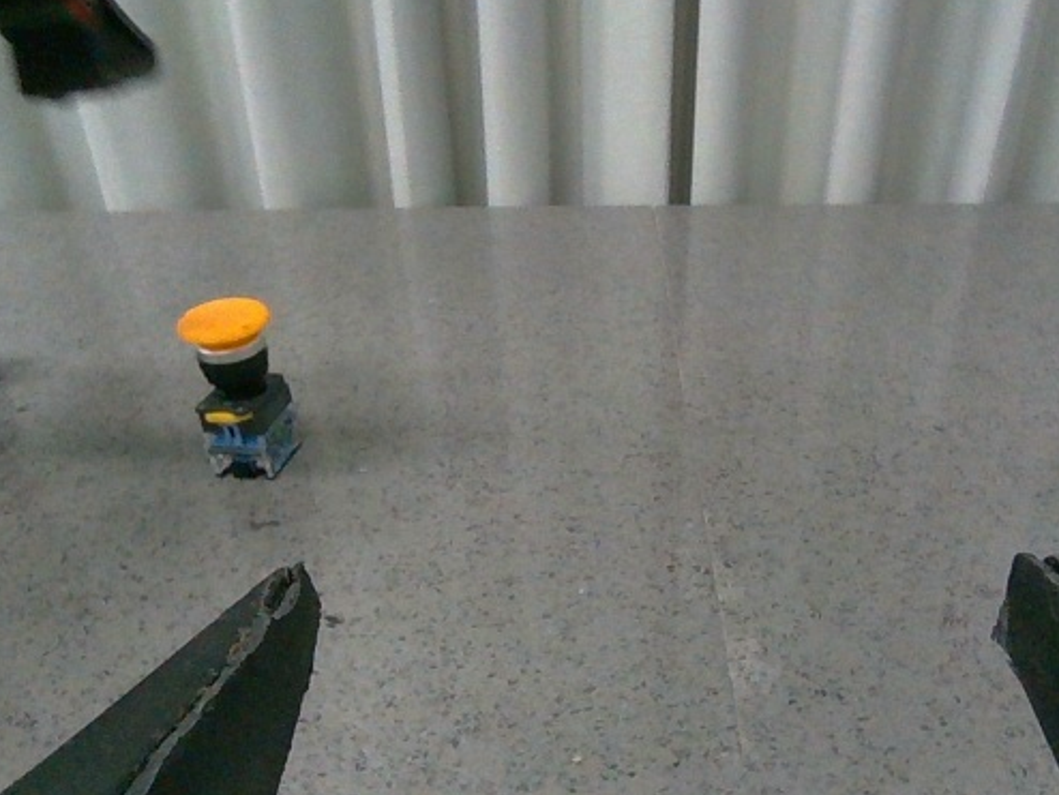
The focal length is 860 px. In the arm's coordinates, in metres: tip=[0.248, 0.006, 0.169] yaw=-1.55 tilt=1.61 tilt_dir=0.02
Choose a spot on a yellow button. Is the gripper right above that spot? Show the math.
Yellow button: pixel (234, 388)
Spot straight below the gripper: below the image
Error right in the image ≈ -0.156 m
Error up in the image ≈ 0.246 m
Image right, in the arm's axes = (cos(yaw), sin(yaw)) = (cos(-1.55), sin(-1.55)) = (0.021, -1.000)
Image up, in the arm's axes = (-sin(yaw), cos(yaw)) = (1.000, 0.021)
Move = error right × image right + error up × image up = -0.156 × (0.021, -1.000) + 0.246 × (1.000, 0.021) = (0.243, 0.161) m
Target = tip + move = (0.248, 0.006) + (0.243, 0.161) = (0.491, 0.167) m
Length of the move = √(0.243² + 0.161²) = 0.291 m
Lined up (within 0.02 m)? 0.291 ≥ 0.02, so no
